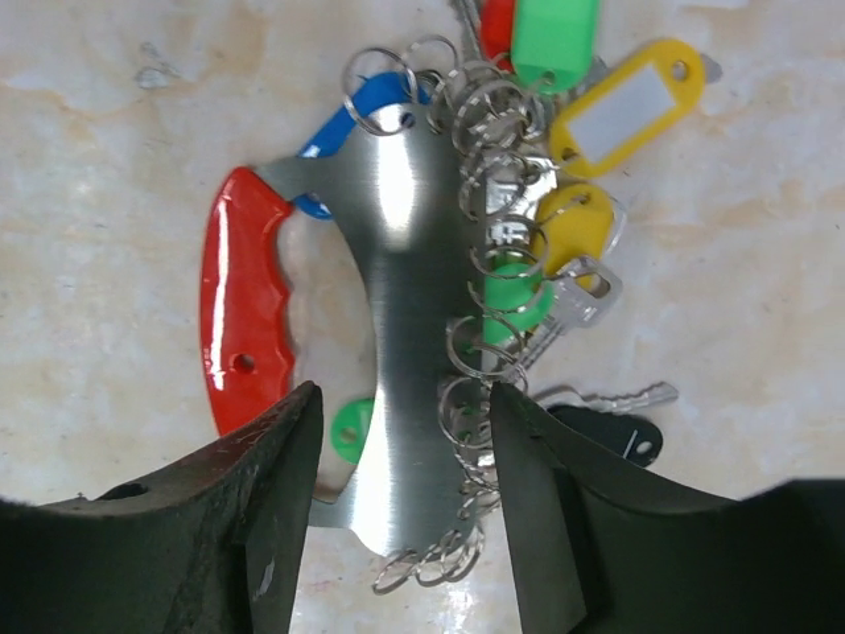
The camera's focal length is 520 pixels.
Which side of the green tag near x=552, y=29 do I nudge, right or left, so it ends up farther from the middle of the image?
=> Left.
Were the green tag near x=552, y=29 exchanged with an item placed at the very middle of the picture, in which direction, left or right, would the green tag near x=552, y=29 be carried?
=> Left.
